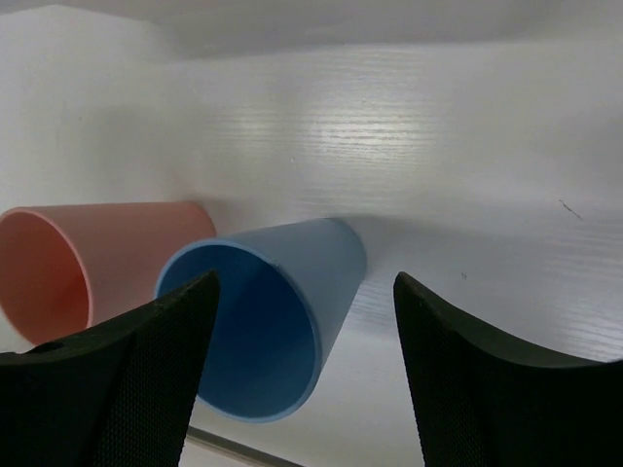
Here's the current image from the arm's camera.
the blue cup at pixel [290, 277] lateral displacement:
Left 0.6 centimetres
